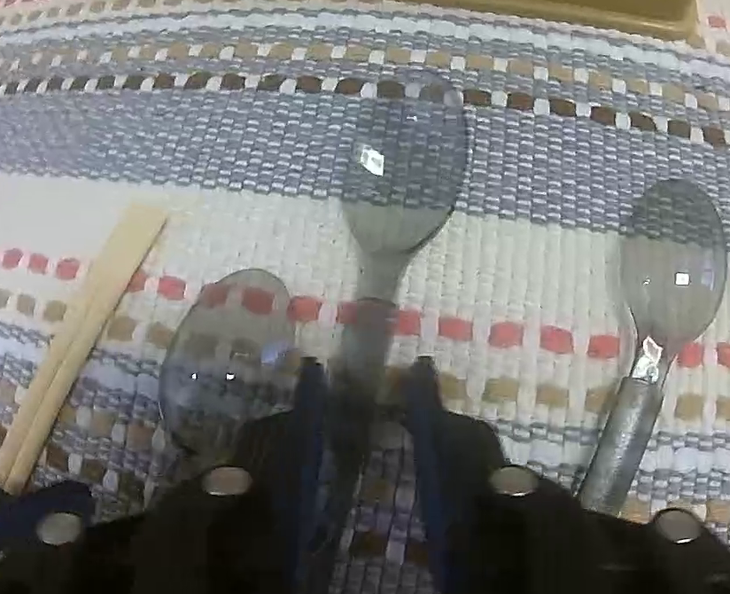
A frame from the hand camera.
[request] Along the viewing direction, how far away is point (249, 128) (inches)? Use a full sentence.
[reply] Point (249, 128) is at a depth of 6.2 inches.
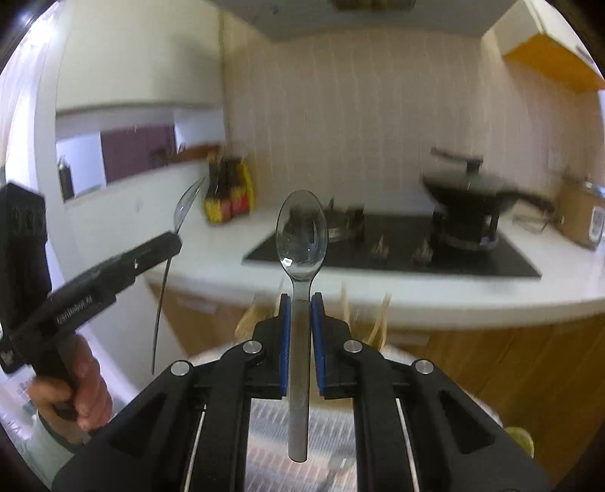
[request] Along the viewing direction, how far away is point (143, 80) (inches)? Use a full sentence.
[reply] Point (143, 80) is at a depth of 18.8 inches.
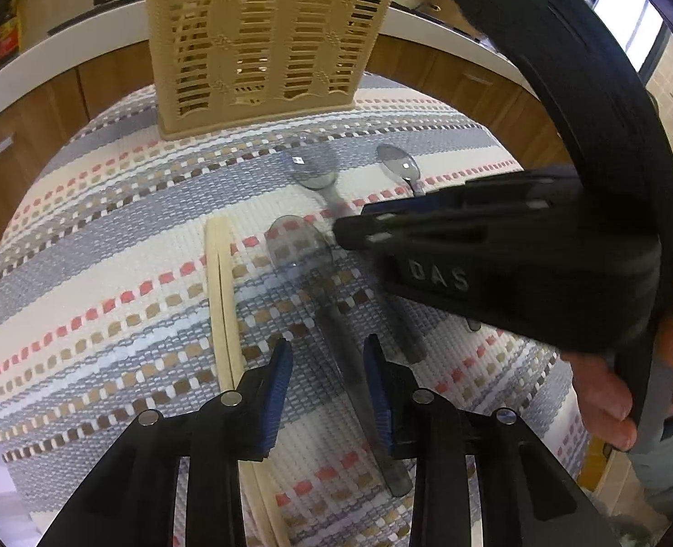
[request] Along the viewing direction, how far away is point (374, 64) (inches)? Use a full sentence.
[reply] Point (374, 64) is at a depth of 15.1 inches.
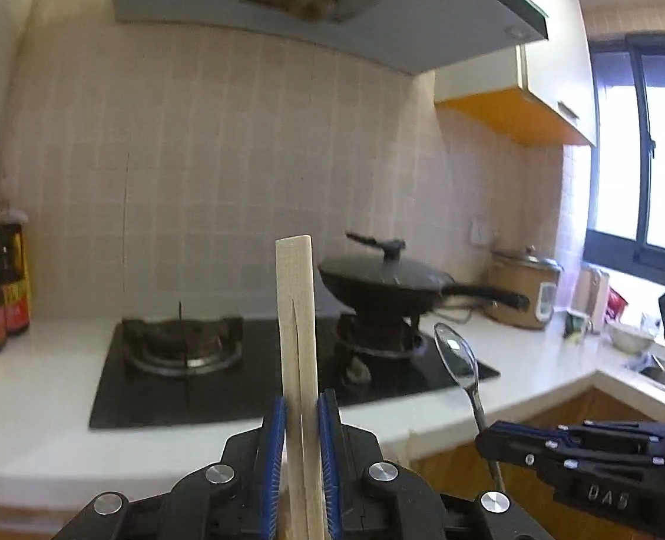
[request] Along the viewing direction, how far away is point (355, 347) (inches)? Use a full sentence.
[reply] Point (355, 347) is at a depth of 28.4 inches.
